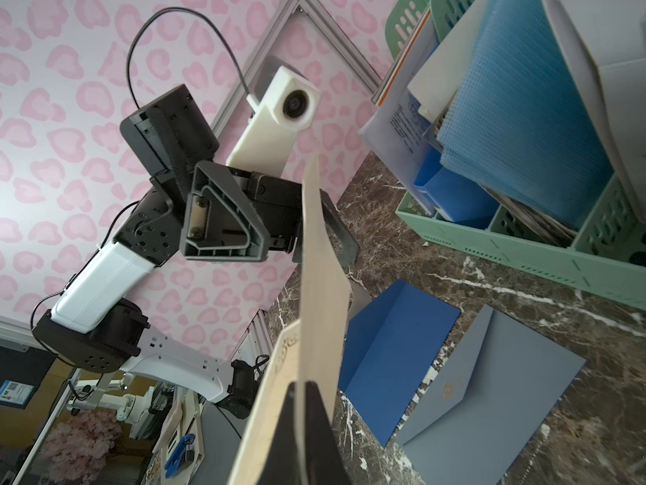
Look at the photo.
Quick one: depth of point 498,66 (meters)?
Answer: I'd say 0.241 meters.
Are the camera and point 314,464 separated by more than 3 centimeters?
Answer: Yes.
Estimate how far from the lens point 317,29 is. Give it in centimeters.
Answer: The depth is 70.0 centimeters.
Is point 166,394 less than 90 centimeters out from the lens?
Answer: No.
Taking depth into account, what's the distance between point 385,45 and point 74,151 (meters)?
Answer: 0.768 meters or so.
